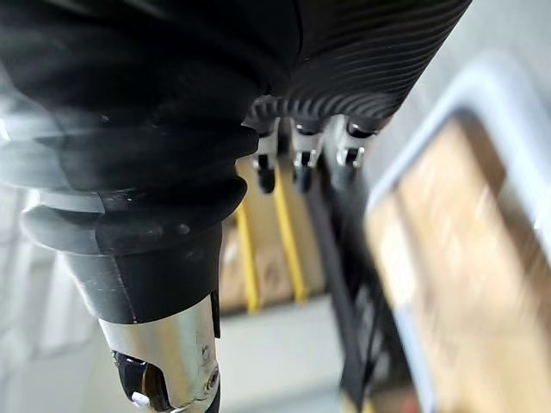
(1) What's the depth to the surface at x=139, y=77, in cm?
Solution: About 4.4 centimeters.
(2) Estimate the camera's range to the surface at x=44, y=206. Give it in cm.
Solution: Close to 6.1 centimeters.
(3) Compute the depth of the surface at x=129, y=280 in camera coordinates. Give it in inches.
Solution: I'd estimate 2.8 inches.
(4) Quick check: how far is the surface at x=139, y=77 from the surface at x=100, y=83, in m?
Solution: ~0.006 meters
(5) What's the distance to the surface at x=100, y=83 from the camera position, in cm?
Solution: I'd say 4.3 centimeters.
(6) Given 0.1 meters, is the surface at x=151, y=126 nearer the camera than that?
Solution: Yep
